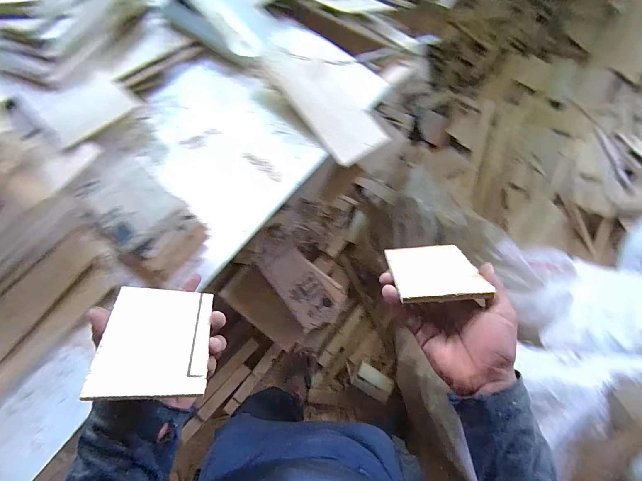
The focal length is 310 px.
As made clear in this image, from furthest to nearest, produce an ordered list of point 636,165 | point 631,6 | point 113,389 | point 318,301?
point 631,6, point 636,165, point 318,301, point 113,389

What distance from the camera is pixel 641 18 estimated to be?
4.587 ft

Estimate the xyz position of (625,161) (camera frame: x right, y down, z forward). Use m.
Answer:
(1.180, -0.306, 1.210)

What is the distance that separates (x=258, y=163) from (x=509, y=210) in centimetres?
104.9

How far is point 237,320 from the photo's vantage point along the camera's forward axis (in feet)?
4.01

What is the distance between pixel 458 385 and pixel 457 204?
1026 mm

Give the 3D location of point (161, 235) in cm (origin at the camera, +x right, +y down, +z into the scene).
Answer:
(-21.5, -0.7, 42.1)

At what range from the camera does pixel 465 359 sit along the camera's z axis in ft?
0.98

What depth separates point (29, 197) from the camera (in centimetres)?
49.6

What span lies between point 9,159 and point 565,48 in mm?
2044

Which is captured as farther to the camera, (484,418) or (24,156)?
(24,156)

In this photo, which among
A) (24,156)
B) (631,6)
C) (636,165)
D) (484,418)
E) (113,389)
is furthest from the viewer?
(631,6)

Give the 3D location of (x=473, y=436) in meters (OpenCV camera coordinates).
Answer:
(0.142, 0.182, 0.290)

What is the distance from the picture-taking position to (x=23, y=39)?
1.891 ft

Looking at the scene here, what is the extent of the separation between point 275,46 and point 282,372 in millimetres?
1090

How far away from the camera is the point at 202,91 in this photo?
656 mm

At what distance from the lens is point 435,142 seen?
1.35 metres

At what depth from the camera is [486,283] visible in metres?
0.32

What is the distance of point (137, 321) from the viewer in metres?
0.30

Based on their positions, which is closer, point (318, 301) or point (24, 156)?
point (24, 156)

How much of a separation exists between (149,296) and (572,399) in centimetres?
69.6

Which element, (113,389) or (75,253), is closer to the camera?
(113,389)

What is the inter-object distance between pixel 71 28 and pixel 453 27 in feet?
5.34
